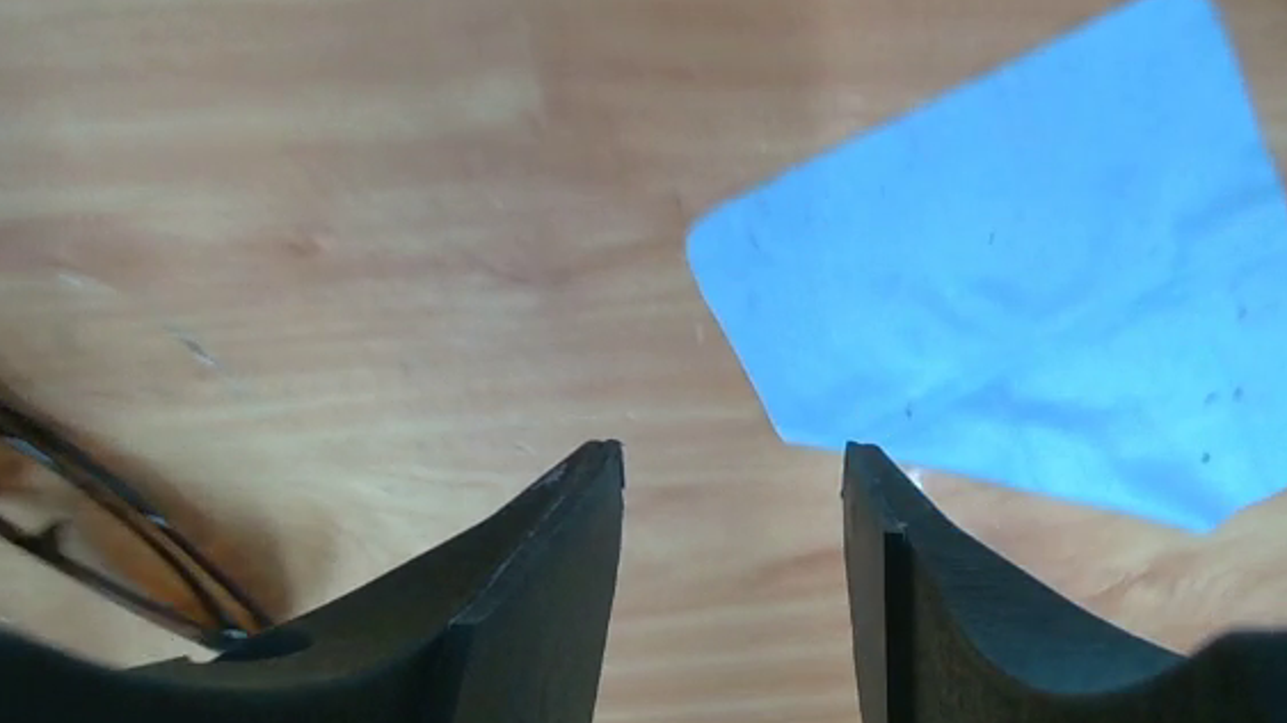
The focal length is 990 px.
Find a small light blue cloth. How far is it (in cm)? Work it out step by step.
Position in the image: (1016, 289)
Endpoints: (933, 101), (1136, 514)
Size in the image = sqrt((1136 - 933)^2 + (514 - 101)^2) = 460 px
True size ≈ 12.3 cm
Distance = focal length * true size / size in the image = 990 * 12.3 / 460 = 26.5 cm
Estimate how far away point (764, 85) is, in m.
0.239
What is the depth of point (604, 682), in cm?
28.2
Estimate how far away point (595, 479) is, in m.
0.127
